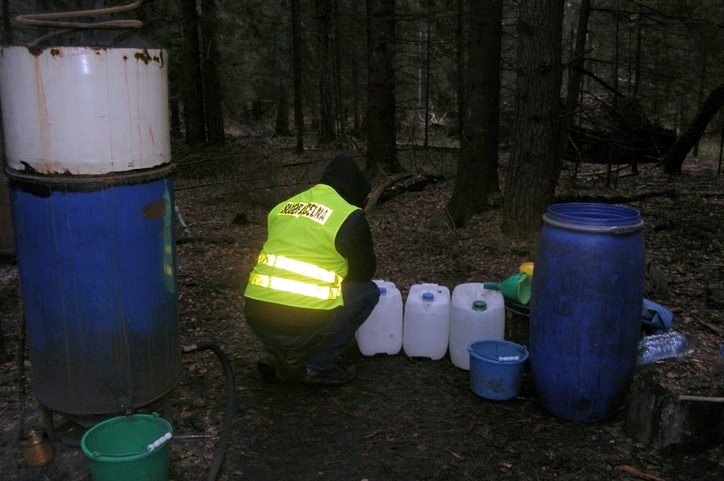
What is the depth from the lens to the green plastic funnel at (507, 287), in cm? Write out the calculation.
Opposite edges: (484, 283), (528, 304)
Actual size across the line of sight ≈ 35.3 cm
Size in pixels = √((528 - 484)² + (304 - 283)²) = 49 px
Focal length ≈ 630 px
Distance = focal length · actual size / size in pixels = 630 · 35.3 / 49 = 453.9 cm
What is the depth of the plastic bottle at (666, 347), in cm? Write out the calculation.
Opposite edges: (638, 351), (687, 341)
Actual size across the line of sight ≈ 31.5 cm
Size in pixels = √((687 - 638)² + (351 - 341)²) = 50 px
Distance = focal length · actual size / size in pixels = 630 · 31.5 / 50 = 396.9 cm
